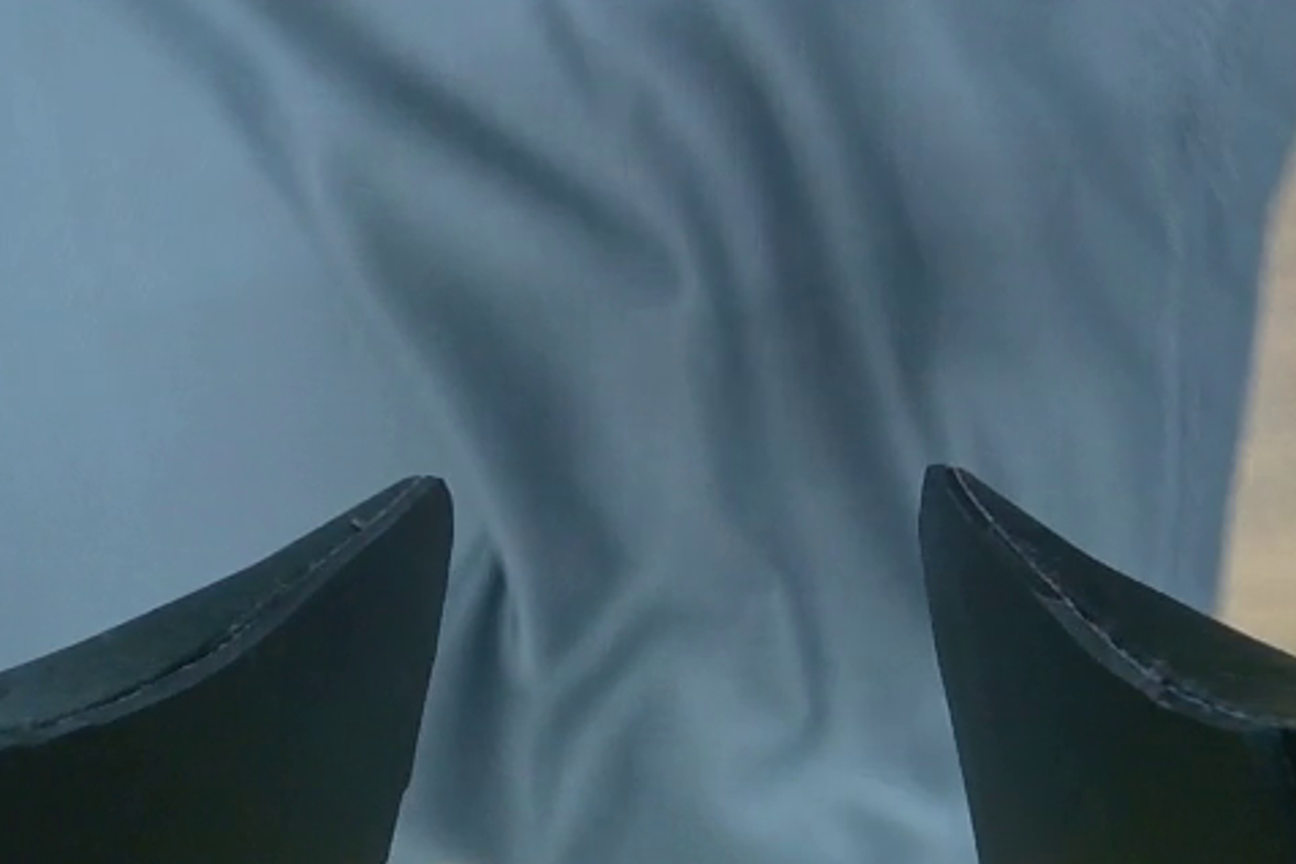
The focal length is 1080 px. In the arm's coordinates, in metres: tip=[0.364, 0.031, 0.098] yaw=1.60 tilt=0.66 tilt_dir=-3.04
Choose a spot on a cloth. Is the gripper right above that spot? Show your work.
Cloth: pixel (664, 123)
Going straight down, the gripper lands at: (715, 380)
Gap right in the picture ≈ -0.009 m
Gap up in the picture ≈ 0.051 m
Picture right, in the arm's axes = (cos(yaw), sin(yaw)) = (cos(1.60), sin(1.60)) = (-0.029, 1.000)
Picture up, in the arm's axes = (-sin(yaw), cos(yaw)) = (-1.000, -0.029)
Move = gap right × picture right + gap up × picture up = -0.009 × (-0.029, 1.000) + 0.051 × (-1.000, -0.029) = (-0.051, -0.010) m
New position = tip + move = (0.364, 0.031) + (-0.051, -0.010) = (0.313, 0.021) m
Distance to move = √((-0.051)² + (-0.010)²) = 0.052 m
Lined up (within 0.02 m)? 0.052 ≥ 0.02, so no
